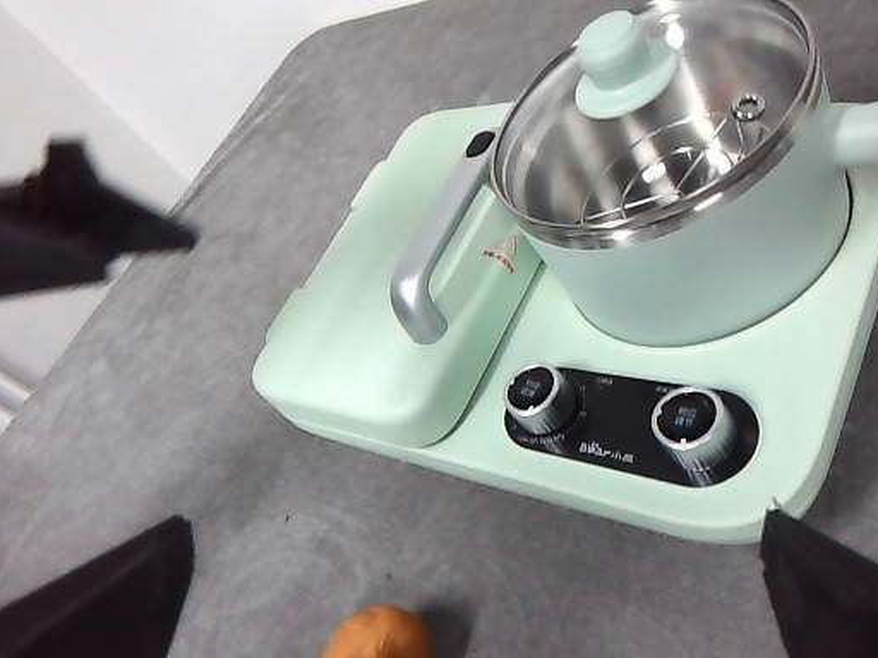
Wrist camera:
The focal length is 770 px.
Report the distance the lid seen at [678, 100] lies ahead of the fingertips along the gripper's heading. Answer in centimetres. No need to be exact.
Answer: 27 centimetres.
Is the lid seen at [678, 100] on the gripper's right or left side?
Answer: Pretty sure it's right.
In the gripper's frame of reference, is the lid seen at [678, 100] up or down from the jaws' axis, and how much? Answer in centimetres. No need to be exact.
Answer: Go 5 centimetres up.
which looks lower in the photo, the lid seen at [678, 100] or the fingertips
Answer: In the photo, the fingertips appear lower than the lid seen at [678, 100].
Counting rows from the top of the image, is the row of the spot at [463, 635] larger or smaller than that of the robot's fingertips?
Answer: The row number is larger for the spot at [463, 635].
